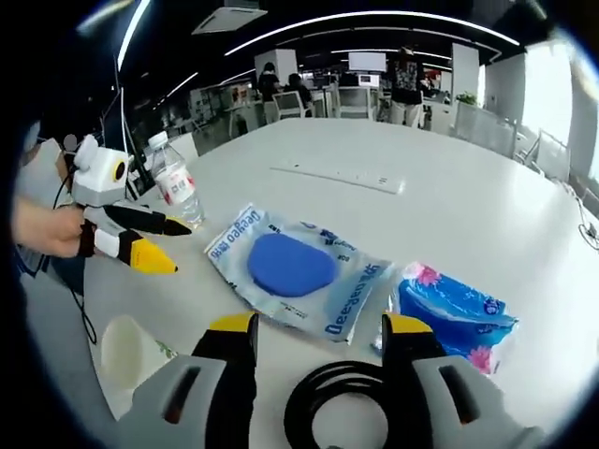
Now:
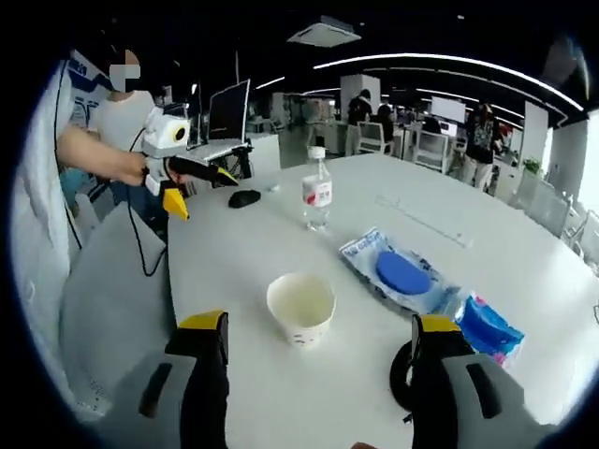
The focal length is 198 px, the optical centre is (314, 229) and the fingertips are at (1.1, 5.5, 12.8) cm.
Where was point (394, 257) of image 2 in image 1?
[276, 241]
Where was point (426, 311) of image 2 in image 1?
[326, 322]
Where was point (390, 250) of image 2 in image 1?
[273, 231]
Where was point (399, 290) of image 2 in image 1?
[279, 293]
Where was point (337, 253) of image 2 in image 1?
[204, 256]
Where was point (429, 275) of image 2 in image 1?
[333, 254]
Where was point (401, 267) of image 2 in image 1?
[285, 255]
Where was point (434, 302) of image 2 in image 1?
[344, 299]
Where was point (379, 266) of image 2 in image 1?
[251, 261]
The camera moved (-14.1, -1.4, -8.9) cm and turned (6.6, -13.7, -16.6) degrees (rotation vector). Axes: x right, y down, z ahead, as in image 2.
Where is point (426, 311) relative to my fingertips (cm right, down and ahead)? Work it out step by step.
Match in image 1: (326, 322)
Lens distortion: too large to triangulate
Depth: about 23.3 cm
Right of the camera: about 16.0 cm
Down from the camera: about 11.7 cm
From the fingertips = (right, down, depth) - fingertips = (16.0, 11.7, 23.3) - (1.1, 5.5, 12.8) = (14.9, 6.2, 10.5) cm
Between the fingers? no
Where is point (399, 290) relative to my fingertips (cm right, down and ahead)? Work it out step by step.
Match in image 1: (279, 293)
Lens distortion: too large to triangulate
Depth: about 27.5 cm
Right of the camera: about 13.0 cm
Down from the camera: about 9.4 cm
From the fingertips = (right, down, depth) - fingertips = (13.0, 9.4, 27.5) - (1.1, 5.5, 12.8) = (11.9, 3.9, 14.7) cm
Between the fingers? no
